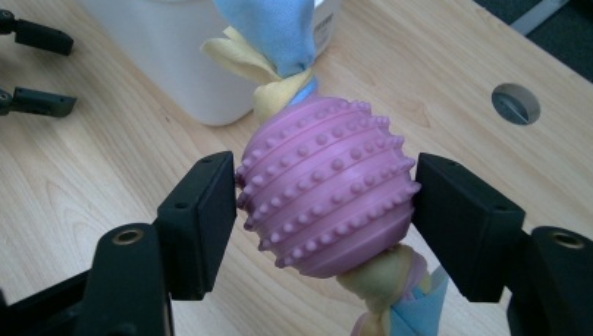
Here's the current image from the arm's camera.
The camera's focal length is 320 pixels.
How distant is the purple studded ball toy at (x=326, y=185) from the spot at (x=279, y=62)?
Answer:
4.6 cm
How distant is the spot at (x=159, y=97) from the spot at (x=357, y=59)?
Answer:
19.8 cm
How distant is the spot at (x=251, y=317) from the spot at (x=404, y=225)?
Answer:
18.4 cm
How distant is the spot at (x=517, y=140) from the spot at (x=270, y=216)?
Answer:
30.9 cm
